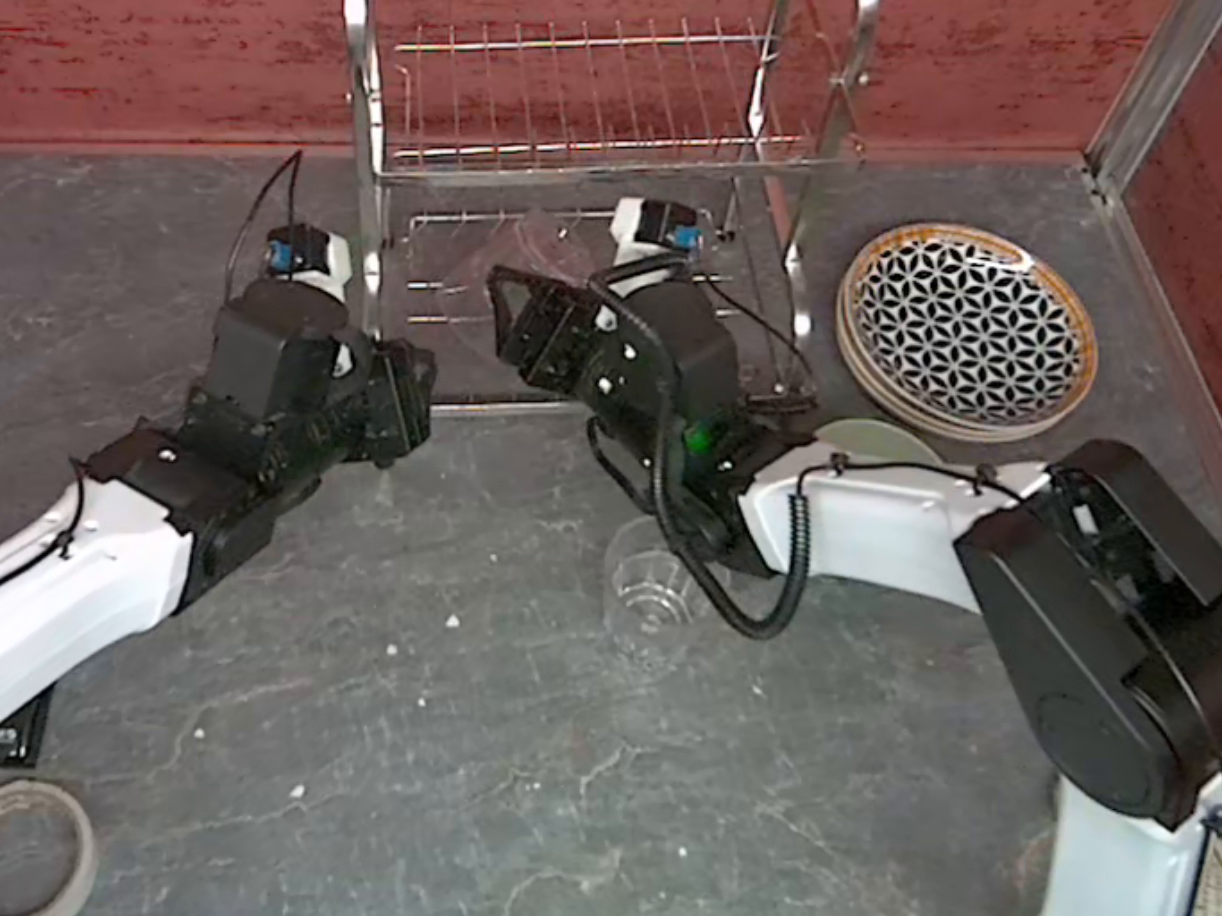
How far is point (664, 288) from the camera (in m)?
0.769
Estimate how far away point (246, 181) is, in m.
1.217
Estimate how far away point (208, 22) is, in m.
1.141
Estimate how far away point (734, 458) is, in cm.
75.0
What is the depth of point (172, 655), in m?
0.920
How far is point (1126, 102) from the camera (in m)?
1.199
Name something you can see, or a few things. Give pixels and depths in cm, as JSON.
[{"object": "white patterned plate", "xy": [931, 317], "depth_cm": 109.0}]
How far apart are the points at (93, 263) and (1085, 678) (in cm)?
86.4
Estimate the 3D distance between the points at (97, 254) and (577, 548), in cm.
50.2
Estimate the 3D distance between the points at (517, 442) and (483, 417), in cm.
3.4
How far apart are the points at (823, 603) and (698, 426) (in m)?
0.286
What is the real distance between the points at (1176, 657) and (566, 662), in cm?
47.0
